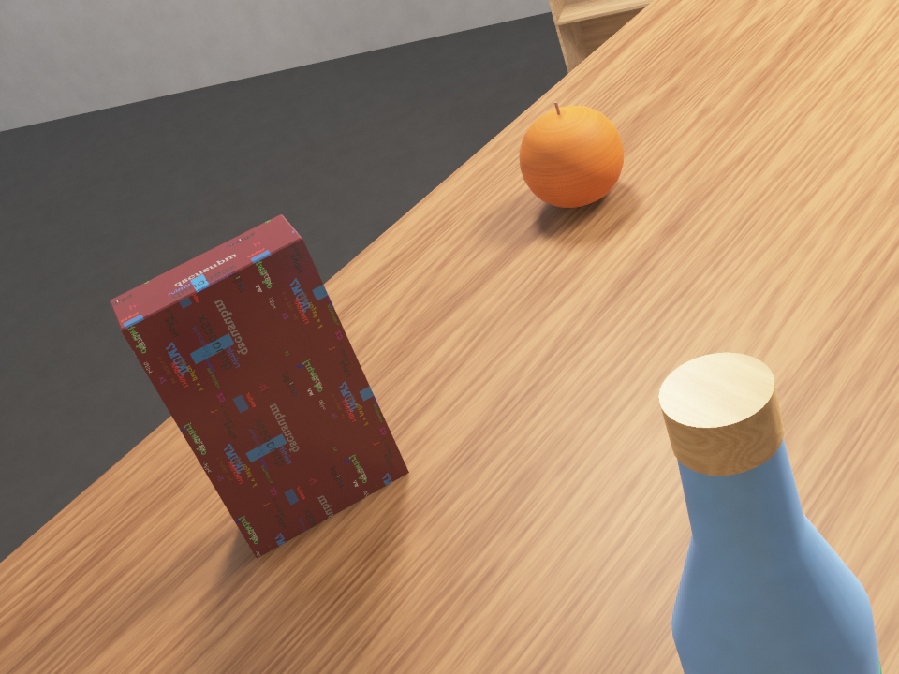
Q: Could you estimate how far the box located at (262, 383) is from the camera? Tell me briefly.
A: From the viewpoint of this photo, the box located at (262, 383) is 0.604 m away.
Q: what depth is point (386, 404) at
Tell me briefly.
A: The camera sees point (386, 404) at a depth of 0.734 m.
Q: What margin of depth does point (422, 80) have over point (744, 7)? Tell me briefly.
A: Depth-wise, point (422, 80) exceeds point (744, 7) by 2.326 m.
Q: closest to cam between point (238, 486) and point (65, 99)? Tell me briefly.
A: Depth-wise, of point (238, 486) and point (65, 99), the nearer is point (238, 486).
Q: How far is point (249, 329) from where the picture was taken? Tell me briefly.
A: Looking through the camera, point (249, 329) is about 0.587 m away.
